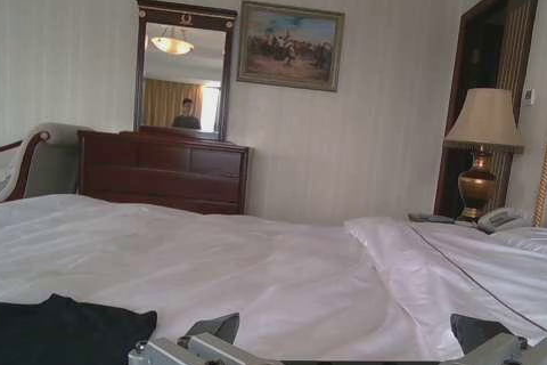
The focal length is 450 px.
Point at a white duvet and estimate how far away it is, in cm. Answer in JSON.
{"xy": [369, 290], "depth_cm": 92.9}
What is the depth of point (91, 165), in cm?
308.8
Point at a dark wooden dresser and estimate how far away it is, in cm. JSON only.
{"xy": [179, 171], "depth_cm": 314.7}
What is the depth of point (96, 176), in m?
3.10
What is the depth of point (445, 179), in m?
3.70
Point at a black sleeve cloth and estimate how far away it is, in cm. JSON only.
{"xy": [46, 362], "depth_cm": 50.5}
